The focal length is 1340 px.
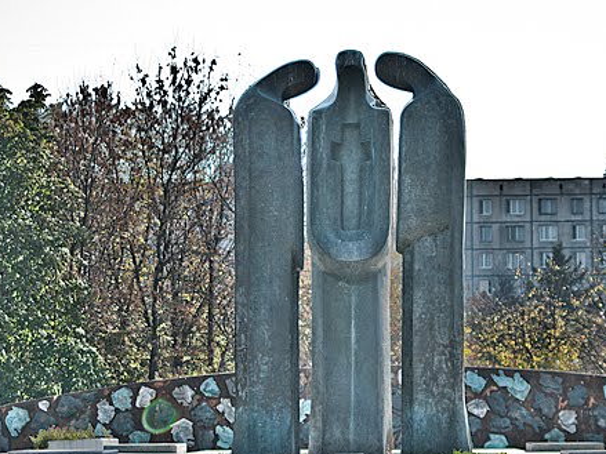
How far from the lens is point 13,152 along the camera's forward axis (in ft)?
98.6

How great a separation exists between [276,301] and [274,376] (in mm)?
848

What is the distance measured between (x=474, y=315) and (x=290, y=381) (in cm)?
4303

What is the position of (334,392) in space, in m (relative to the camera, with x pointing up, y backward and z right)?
(-1.85, -14.87, 0.35)

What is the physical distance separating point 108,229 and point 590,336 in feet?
69.8

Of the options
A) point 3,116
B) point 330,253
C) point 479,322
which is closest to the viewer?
point 330,253

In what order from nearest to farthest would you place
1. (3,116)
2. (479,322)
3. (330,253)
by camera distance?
(330,253) → (3,116) → (479,322)

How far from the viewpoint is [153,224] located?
34782 millimetres

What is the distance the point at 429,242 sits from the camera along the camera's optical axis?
50.1 feet

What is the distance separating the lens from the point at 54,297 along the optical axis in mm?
29433

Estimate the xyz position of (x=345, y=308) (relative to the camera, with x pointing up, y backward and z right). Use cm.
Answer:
(-91, -1495, 48)

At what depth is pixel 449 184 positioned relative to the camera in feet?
50.0

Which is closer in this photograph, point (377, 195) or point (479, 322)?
point (377, 195)

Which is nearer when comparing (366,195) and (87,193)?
(366,195)

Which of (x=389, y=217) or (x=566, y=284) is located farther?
(x=566, y=284)

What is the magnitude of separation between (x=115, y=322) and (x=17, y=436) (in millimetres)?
12176

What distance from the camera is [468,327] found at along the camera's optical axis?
51.9 meters

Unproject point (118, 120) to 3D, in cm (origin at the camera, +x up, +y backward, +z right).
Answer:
(281, -3558, -488)

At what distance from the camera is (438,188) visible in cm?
1521

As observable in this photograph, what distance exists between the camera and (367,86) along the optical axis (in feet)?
50.6

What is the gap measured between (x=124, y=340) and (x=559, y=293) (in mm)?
29823

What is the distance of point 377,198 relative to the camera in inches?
590

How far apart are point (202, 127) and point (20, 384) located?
891 centimetres
